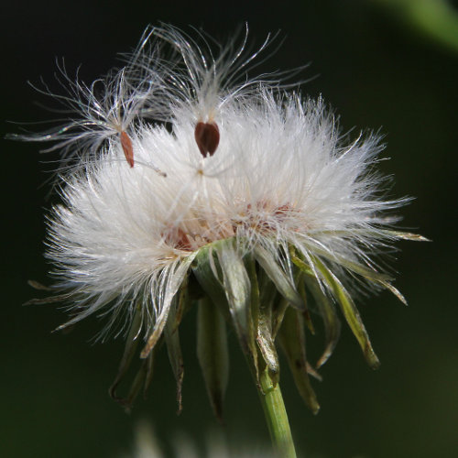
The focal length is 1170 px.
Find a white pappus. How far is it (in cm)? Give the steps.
Pixel: (212, 196)
Endpoints: (23, 138), (421, 237)
Size in the image = √((421 - 23)² + (237 - 138)²) = 410 px
Actual size ≈ 3.7 cm
Depth = focal length · actual size / size in the image = 1170 · 3.7 / 410 = 10.6 cm
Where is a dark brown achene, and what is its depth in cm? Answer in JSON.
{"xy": [207, 137], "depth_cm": 10.0}
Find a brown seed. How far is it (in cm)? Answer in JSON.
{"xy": [127, 147], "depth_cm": 10.4}
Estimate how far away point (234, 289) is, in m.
0.10
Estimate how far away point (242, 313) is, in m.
0.09
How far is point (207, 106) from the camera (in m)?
0.10
